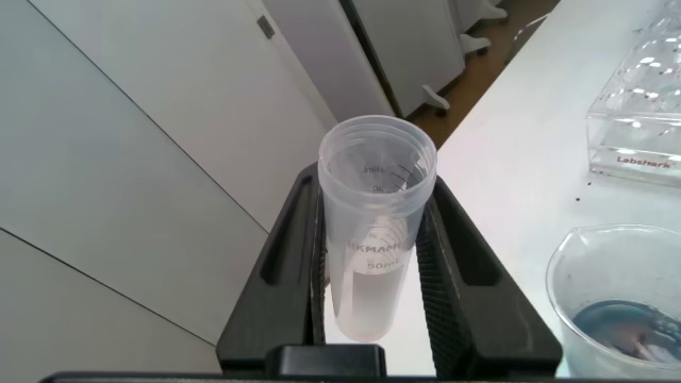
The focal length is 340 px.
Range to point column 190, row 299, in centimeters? The depth is 106.3 centimeters.
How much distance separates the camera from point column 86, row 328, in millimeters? That's 881 millimeters.
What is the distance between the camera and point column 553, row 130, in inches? The depth is 15.4 inches.
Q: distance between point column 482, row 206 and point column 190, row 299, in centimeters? Around 97.4 centimeters, point to point.
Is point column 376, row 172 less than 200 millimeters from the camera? Yes
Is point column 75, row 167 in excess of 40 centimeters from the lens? Yes
